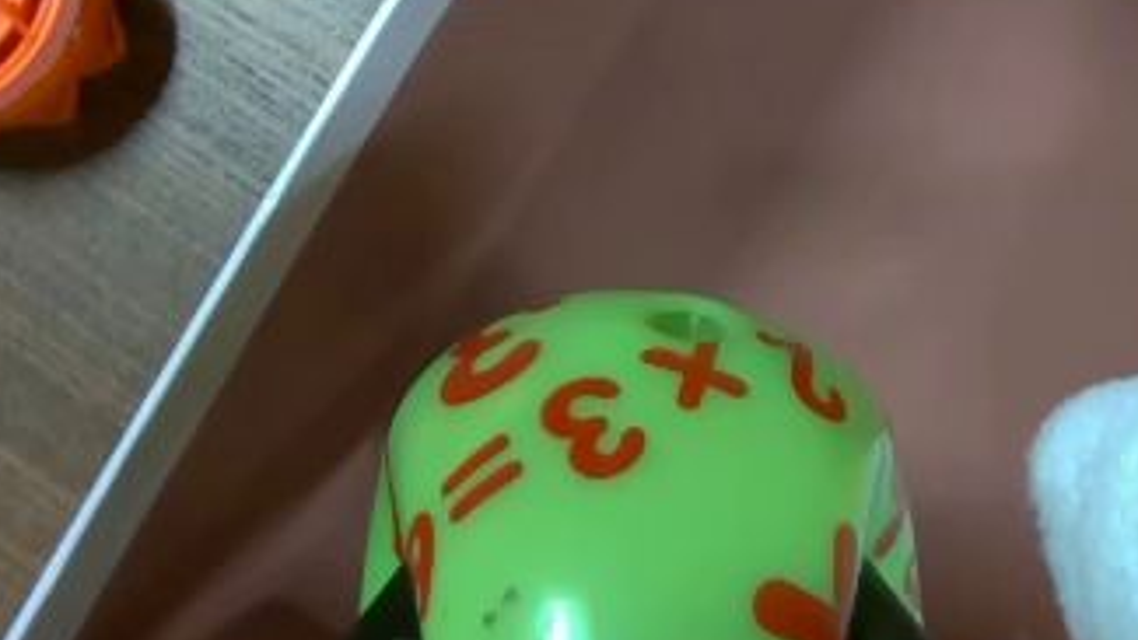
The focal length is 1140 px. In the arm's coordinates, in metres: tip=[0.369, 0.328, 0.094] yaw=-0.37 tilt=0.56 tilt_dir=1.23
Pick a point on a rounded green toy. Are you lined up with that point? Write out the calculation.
Rounded green toy: pixel (639, 491)
Going straight down, the gripper lands at: (659, 601)
Offset right in the picture ≈ -0.001 m
Offset up in the picture ≈ 0.013 m
Picture right, in the arm's axes = (cos(yaw), sin(yaw)) = (cos(-0.37), sin(-0.37)) = (0.932, -0.362)
Picture up, in the arm's axes = (-sin(yaw), cos(yaw)) = (0.362, 0.932)
Move = offset right × picture right + offset up × picture up = -0.001 × (0.932, -0.362) + 0.013 × (0.362, 0.932) = (0.004, 0.012) m
New position = tip + move = (0.369, 0.328) + (0.004, 0.012) = (0.373, 0.340) m
Distance to move = √(0.004² + 0.012²) = 0.013 m
Lined up (within 0.02 m)? 0.013 < 0.02, so yes
